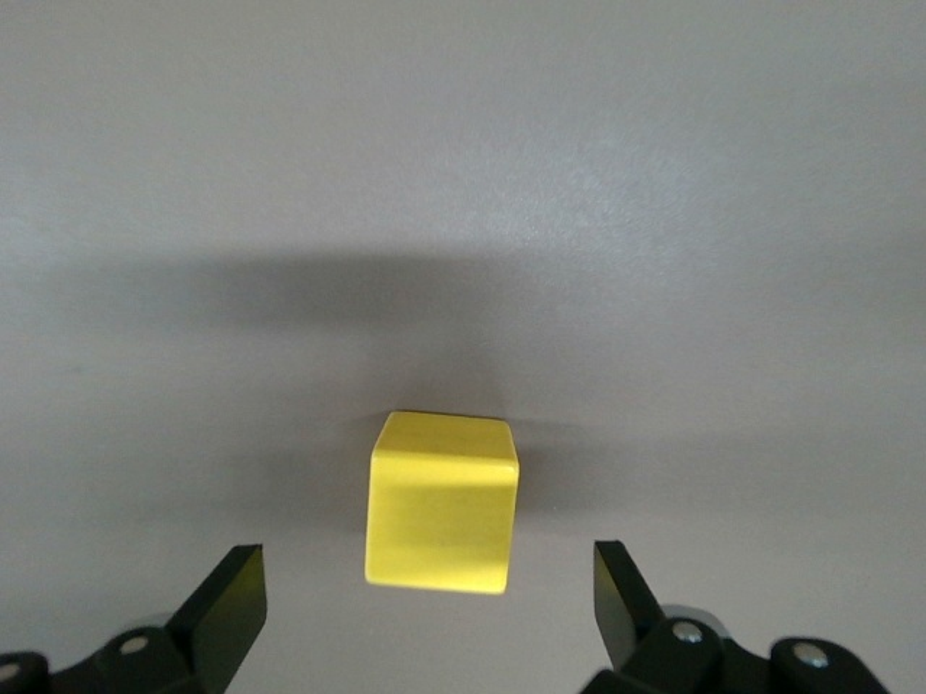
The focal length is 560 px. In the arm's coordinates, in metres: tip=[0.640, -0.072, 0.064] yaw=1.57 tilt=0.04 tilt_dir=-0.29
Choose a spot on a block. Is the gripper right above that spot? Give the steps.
Block: at (442, 505)
Where the gripper would land: (435, 509)
Offset right in the picture ≈ 0.002 m
Offset up in the picture ≈ 0.002 m
Picture right, in the arm's axes = (cos(yaw), sin(yaw)) = (cos(1.57), sin(1.57)) = (0.001, 1.000)
Picture up, in the arm's axes = (-sin(yaw), cos(yaw)) = (-1.000, 0.001)
Move = offset right * picture right + offset up * picture up = 0.002 * (0.001, 1.000) + 0.002 * (-1.000, 0.001) = (-0.002, 0.002) m
New position = tip + move = (0.640, -0.072) + (-0.002, 0.002) = (0.638, -0.070) m
Length of the move = sqrt((-0.002)^2 + 0.002^2) = 0.003 m
Lined up (within 0.02 m)? 0.003 < 0.02, so yes
